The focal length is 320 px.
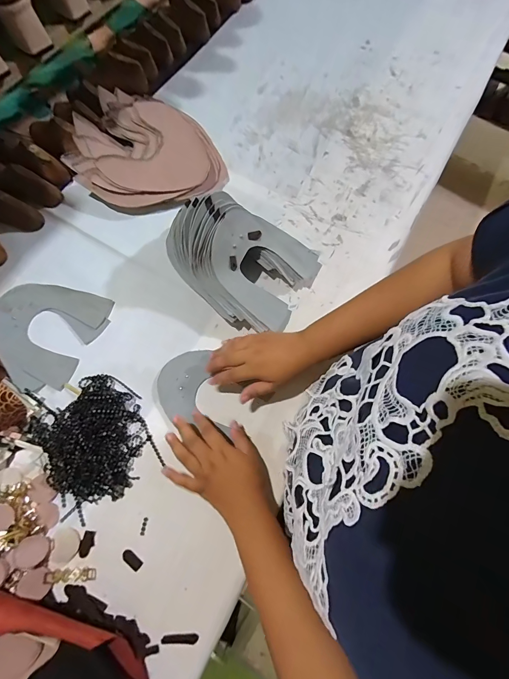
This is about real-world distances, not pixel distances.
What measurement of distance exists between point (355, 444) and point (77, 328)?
1.500 feet

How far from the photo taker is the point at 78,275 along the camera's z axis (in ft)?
1.705

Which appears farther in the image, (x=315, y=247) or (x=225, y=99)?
(x=225, y=99)

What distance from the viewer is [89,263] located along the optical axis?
528mm

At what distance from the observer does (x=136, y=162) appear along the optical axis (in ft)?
1.733

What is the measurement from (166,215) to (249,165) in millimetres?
193

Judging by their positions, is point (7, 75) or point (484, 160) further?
point (484, 160)

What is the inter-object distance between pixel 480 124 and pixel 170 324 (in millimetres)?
1665

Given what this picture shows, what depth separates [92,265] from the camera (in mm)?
528

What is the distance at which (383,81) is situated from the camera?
0.679 metres

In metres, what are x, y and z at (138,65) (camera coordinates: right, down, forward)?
(-0.222, -0.527, 0.607)

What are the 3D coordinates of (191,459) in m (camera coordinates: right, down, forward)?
(-0.078, 0.149, 0.393)

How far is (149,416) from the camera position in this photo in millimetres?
457

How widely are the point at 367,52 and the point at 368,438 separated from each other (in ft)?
2.965

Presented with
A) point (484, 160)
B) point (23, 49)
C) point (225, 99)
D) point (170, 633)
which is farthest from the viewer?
point (484, 160)

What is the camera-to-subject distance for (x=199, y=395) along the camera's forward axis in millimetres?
464

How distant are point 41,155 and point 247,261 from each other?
15.57 inches

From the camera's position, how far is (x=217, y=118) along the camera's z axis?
61.7 centimetres

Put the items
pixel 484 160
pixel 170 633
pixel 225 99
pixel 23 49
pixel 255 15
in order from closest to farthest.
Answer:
pixel 170 633 → pixel 23 49 → pixel 225 99 → pixel 255 15 → pixel 484 160

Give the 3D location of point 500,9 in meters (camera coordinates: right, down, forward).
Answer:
(0.608, -0.814, 0.775)

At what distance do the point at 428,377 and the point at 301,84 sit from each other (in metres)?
0.730

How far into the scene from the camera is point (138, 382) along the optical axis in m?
0.475

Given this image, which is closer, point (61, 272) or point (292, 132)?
point (61, 272)
